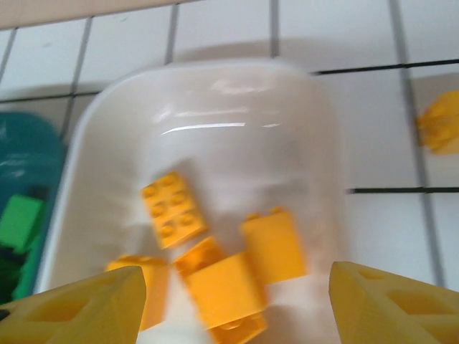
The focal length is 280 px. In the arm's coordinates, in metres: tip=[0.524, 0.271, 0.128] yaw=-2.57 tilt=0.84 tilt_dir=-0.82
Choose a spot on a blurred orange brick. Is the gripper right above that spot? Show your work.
Blurred orange brick: at (225, 291)
Where the gripper would land: (261, 280)
Offset right in the image ~ -0.020 m
Offset up in the image ~ -0.006 m
Image right, in the arm's axes = (cos(yaw), sin(yaw)) = (cos(-2.57), sin(-2.57)) = (-0.841, -0.541)
Image up, in the arm's axes = (-sin(yaw), cos(yaw)) = (0.541, -0.841)
Move = offset right * image right + offset up * image up = -0.020 * (-0.841, -0.541) + (-0.006) * (0.541, -0.841) = (0.014, 0.016) m
Goal = tip + move = (0.524, 0.271) + (0.014, 0.016) = (0.538, 0.287) m
Length of the move = sqrt(0.014**2 + 0.016**2) = 0.021 m
Lined up (within 0.02 m)? 0.021 >= 0.02, so no
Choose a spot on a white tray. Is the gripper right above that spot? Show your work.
White tray: at (214, 94)
Where the gripper would land: (261, 280)
Offset right in the image ~ -0.024 m
Offset up in the image ~ 0.120 m
Image right, in the arm's axes = (cos(yaw), sin(yaw)) = (cos(-2.57), sin(-2.57)) = (-0.841, -0.541)
Image up, in the arm's axes = (-sin(yaw), cos(yaw)) = (0.541, -0.841)
Move = offset right * image right + offset up * image up = -0.024 * (-0.841, -0.541) + 0.120 * (0.541, -0.841) = (0.085, -0.088) m
Goal = tip + move = (0.524, 0.271) + (0.085, -0.088) = (0.609, 0.183) m
Length of the move = sqrt(0.085**2 + (-0.088)**2) = 0.122 m
Lined up (within 0.02 m)? 0.122 >= 0.02, so no
